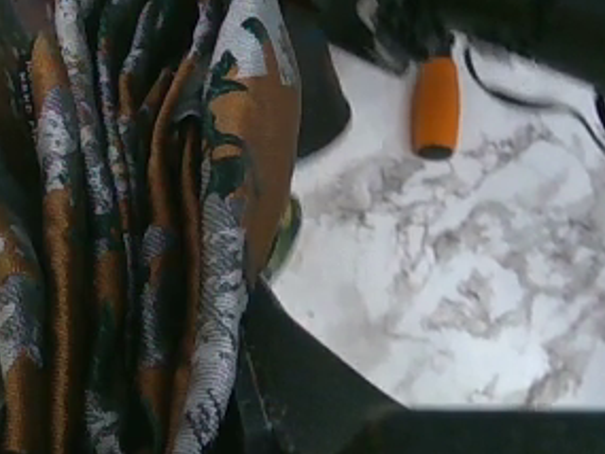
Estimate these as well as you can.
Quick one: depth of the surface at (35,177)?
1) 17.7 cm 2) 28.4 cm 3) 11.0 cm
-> 3
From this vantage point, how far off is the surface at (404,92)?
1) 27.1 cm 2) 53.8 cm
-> 2
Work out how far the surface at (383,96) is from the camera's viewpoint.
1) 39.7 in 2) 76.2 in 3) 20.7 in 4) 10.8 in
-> 3
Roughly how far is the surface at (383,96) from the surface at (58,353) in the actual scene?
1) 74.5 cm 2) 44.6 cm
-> 2
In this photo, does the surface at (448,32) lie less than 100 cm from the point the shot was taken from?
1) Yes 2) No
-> 1
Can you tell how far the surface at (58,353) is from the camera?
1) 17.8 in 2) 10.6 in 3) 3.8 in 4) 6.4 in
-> 3
